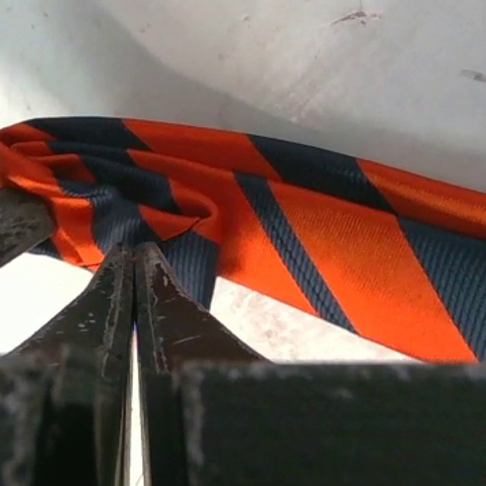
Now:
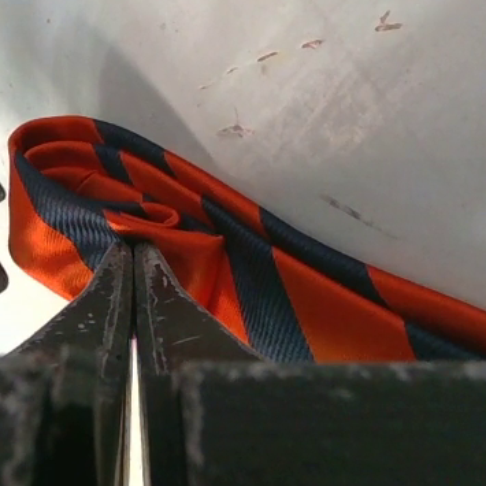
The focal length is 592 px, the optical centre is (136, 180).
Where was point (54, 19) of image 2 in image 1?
out of view
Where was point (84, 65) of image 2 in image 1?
out of view
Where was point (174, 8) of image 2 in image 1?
out of view
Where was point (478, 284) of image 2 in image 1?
out of view
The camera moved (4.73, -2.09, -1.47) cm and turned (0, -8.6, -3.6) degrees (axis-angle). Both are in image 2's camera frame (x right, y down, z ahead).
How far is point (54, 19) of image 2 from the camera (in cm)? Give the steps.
Same point in image 1: out of view, so can't triangulate
Depth: about 17.6 cm
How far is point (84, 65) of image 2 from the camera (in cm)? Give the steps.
Same point in image 1: out of view, so can't triangulate
Depth: about 17.1 cm
